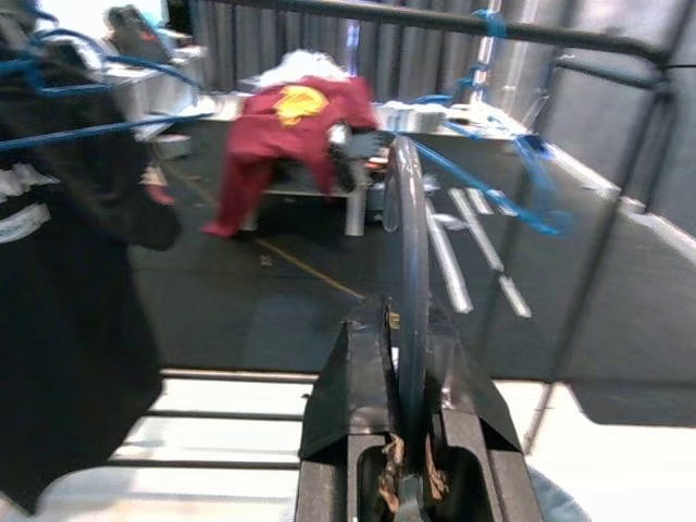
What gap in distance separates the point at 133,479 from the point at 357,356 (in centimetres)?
101.6

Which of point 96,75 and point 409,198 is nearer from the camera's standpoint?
point 409,198

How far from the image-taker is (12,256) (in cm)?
54.2

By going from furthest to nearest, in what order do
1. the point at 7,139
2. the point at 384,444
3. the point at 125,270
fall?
1. the point at 125,270
2. the point at 7,139
3. the point at 384,444

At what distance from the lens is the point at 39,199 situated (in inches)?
21.23

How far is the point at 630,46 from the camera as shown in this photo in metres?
0.560

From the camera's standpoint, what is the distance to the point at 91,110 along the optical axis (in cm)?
55.6

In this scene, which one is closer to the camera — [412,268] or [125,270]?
[412,268]

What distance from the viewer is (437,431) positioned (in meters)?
0.066

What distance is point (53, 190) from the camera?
1.808ft

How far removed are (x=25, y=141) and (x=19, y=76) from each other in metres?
0.069

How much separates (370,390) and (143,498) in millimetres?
991

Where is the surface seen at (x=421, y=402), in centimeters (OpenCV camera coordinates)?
(1.2, 2.4, 7.1)

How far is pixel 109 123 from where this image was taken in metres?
0.575

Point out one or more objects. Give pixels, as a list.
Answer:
- hanger hook [404, 250]
- red garment [286, 137]

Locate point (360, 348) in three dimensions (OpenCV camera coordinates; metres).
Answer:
(0.002, 0.017, 0.078)

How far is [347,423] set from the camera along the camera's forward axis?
0.216 ft
